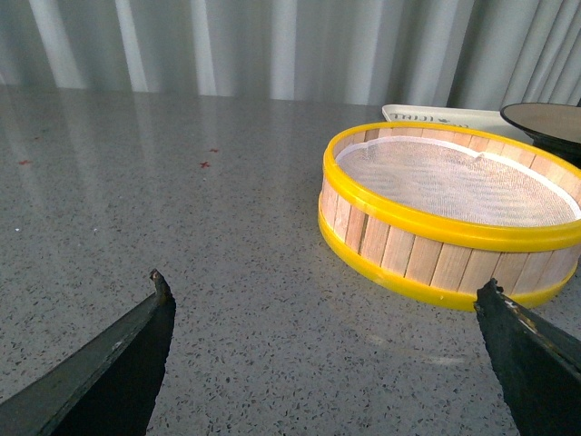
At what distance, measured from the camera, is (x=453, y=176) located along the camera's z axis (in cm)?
36.8

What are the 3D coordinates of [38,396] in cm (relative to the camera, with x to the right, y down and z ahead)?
(-4.3, 3.0, 6.1)

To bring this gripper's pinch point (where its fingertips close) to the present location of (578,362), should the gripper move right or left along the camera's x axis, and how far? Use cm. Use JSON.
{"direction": "right", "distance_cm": 4.7}

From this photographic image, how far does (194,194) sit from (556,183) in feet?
1.128

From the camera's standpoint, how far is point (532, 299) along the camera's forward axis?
0.815 ft

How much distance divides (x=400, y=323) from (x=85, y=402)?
20.6cm

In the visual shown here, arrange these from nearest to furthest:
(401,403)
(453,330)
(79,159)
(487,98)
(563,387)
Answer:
(563,387) → (401,403) → (453,330) → (79,159) → (487,98)

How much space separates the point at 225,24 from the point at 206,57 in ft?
0.226

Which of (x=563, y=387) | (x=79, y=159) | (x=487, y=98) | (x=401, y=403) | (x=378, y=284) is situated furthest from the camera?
(x=487, y=98)

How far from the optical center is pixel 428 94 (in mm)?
694

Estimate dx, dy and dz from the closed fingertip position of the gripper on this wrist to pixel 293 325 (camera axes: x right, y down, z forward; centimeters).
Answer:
(-0.7, 4.4, 12.9)

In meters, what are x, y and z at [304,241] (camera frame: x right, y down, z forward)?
(0.013, 0.015, 0.312)

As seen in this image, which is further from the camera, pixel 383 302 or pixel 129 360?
pixel 383 302

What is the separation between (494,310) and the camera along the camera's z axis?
0.092m

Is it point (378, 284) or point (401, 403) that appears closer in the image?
point (401, 403)

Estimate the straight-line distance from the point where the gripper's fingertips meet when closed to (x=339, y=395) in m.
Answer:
0.114

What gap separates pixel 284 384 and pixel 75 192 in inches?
11.95

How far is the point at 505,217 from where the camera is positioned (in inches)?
11.99

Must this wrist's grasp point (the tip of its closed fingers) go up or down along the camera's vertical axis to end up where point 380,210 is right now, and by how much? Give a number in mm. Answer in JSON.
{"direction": "up", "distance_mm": 30}

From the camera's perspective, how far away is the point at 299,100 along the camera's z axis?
0.718 m

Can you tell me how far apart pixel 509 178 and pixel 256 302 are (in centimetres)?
28.7

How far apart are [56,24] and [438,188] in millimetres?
738

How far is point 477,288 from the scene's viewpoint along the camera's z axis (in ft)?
0.785

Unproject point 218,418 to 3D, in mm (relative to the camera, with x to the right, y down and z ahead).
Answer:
(-35, 96, 178)

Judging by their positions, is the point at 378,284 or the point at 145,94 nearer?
the point at 378,284

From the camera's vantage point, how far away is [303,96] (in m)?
0.716

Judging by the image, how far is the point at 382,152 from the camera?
0.393m
